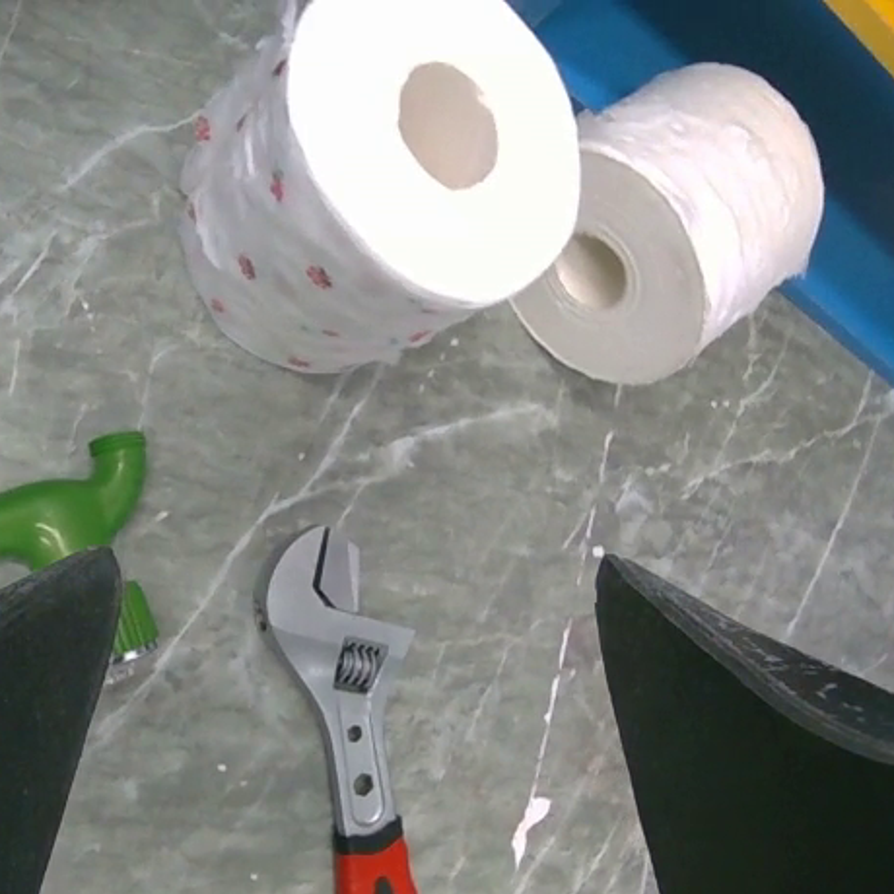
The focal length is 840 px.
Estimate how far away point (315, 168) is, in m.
0.24
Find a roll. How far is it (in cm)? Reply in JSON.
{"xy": [702, 185], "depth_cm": 32.0}
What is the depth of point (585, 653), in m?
0.41
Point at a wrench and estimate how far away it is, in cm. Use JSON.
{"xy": [341, 650], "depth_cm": 33.4}
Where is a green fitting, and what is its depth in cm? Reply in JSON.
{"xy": [43, 519], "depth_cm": 27.4}
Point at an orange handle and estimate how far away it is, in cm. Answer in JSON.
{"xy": [370, 856], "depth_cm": 33.1}
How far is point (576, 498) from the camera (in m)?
0.42
